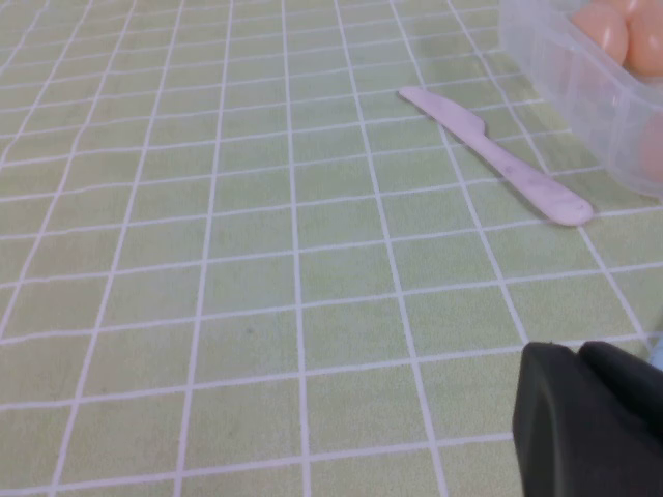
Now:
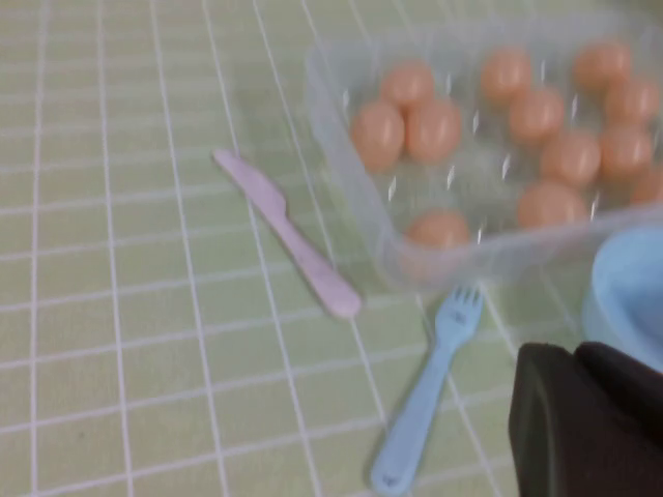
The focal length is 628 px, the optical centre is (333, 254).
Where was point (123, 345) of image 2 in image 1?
[301, 250]
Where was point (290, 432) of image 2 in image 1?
[507, 342]
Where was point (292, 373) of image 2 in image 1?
[505, 281]
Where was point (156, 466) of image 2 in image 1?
[337, 368]
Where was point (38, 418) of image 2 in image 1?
[204, 313]
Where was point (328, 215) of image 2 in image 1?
[538, 134]
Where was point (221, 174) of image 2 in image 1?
[408, 107]
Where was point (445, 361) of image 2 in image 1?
out of view
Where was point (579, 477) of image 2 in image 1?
on the gripper
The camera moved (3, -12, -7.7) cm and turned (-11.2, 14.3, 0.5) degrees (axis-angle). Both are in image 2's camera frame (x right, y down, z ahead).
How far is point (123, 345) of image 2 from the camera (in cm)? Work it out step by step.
In image 1: (301, 250)
Lens distortion: small
Corrected for the turn = (301, 250) rotated by (11.2, -14.3, -0.5) degrees = (135, 123)
Shift in y = 123 - 345 = -222 px
Pixels from centre = 123 - 254 = -131 px
Depth = (focal length * move down - pixels from centre * move ahead) / shift = (628 * (-12) - (-131) * (-7.7)) / (-222) = (-7536 - 1008.7) / (-222) = -8544.7 / (-222) = 38.5 cm
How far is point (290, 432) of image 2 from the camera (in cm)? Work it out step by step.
In image 1: (507, 342)
Lens distortion: small
Corrected for the turn = (507, 342) rotated by (11.2, -14.3, -0.5) degrees = (345, 216)
Shift in y = 216 - 432 = -216 px
Pixels from centre = 216 - 254 = -38 px
Depth = (focal length * move down - pixels from centre * move ahead) / shift = (628 * (-12) - (-38) * (-7.7)) / (-216) = (-7536 - 292.6) / (-216) = -7828.6 / (-216) = 36.2 cm
